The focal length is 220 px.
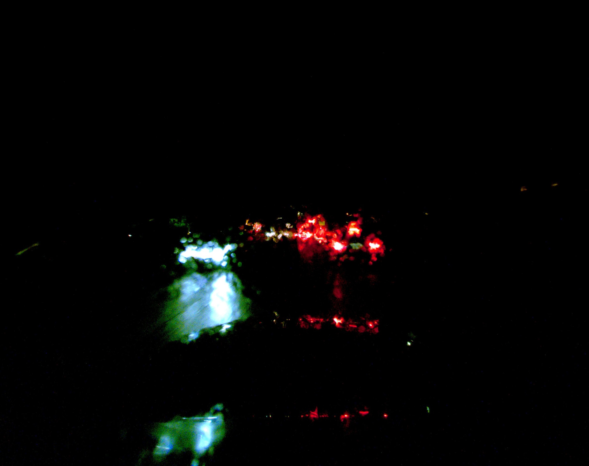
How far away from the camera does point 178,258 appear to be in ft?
44.7

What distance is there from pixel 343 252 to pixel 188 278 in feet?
19.5

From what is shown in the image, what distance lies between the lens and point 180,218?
50268 mm

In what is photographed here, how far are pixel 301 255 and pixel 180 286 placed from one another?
8941 mm

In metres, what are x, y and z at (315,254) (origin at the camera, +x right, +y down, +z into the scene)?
(1.08, 1.50, 14.53)

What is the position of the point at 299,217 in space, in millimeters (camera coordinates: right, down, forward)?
(217, -4071, 64333)

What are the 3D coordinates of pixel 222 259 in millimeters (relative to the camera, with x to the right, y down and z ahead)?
(-3676, 1321, 10674)

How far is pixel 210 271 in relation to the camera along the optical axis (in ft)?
34.1

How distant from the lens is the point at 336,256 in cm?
936

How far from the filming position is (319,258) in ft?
41.7

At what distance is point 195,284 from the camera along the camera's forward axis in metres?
6.72

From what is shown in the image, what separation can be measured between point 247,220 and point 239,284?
53.7 metres

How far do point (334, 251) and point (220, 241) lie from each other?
7025mm

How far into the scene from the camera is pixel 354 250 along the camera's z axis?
9271 mm

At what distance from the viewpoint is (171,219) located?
161 ft

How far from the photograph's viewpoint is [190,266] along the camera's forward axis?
10.2 meters

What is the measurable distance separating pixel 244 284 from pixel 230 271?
85.4 inches
